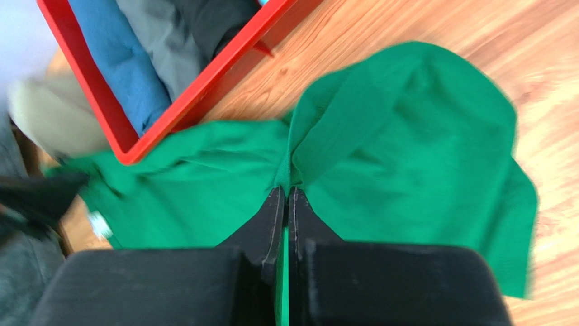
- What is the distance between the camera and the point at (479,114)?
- 25.3 centimetres.
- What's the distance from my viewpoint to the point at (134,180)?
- 41.0 centimetres.
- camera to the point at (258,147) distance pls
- 32.8 centimetres.
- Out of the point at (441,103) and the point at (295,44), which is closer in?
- The point at (441,103).
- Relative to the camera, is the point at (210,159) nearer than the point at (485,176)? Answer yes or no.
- No.
